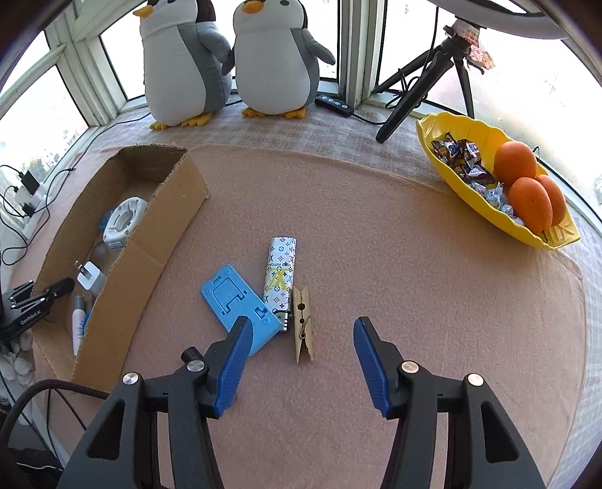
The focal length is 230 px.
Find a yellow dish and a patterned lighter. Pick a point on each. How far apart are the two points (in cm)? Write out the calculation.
Yellow dish: pixel (431, 128), depth ≈ 23.2 cm
Patterned lighter: pixel (281, 260), depth ≈ 19.3 cm
Difference in the image plane ≈ 25.4 cm
Depth difference = 23.2 - 19.3 = 3.9 cm
Straight-line distance = √(difference in the image plane² + depth difference²) = √(25.4² + 3.9²) = 25.7 cm
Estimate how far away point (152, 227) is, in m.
0.17
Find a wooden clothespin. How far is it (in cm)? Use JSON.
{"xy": [304, 333], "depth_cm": 16.7}
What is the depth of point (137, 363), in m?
0.17
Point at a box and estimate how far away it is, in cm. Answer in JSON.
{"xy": [161, 175], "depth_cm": 24.3}
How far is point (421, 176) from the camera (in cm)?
24.6
